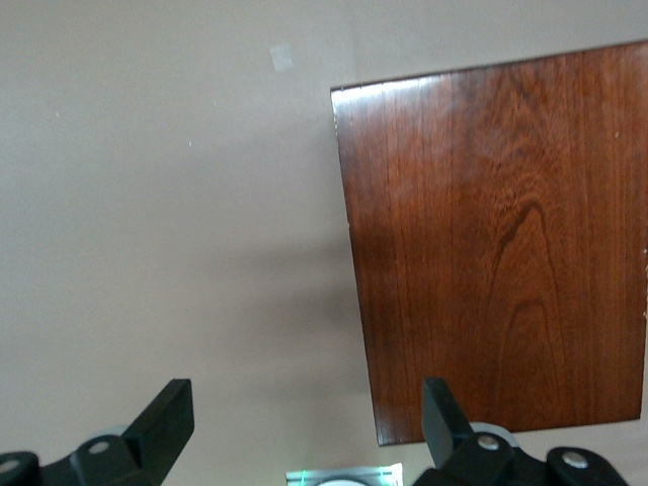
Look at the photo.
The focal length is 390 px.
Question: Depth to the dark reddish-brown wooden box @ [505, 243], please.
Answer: 33.9 cm

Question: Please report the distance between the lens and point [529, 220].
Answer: 33.3 cm

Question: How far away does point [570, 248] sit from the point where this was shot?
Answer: 33.8 cm

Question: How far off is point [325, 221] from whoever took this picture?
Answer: 55.2 cm

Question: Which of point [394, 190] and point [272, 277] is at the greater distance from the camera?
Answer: Point [272, 277]

